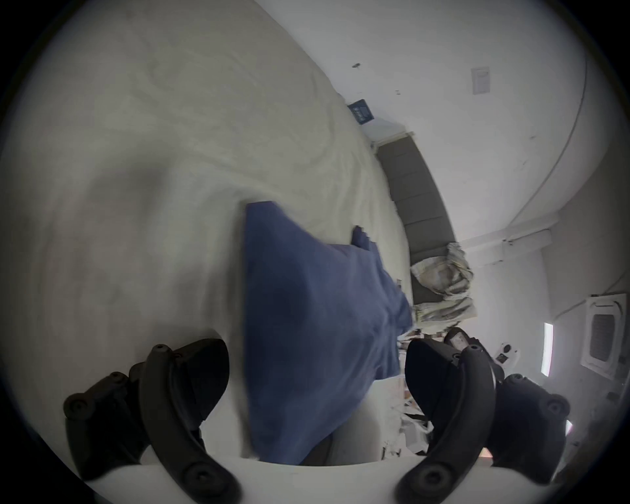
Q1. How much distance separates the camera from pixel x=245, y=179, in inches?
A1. 4.7

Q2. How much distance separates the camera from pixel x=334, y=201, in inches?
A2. 10.0

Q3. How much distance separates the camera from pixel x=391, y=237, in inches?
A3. 25.2

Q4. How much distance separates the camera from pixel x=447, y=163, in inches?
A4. 52.3

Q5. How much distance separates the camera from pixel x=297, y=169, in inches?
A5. 7.3

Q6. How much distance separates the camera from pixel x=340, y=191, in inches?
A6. 11.2

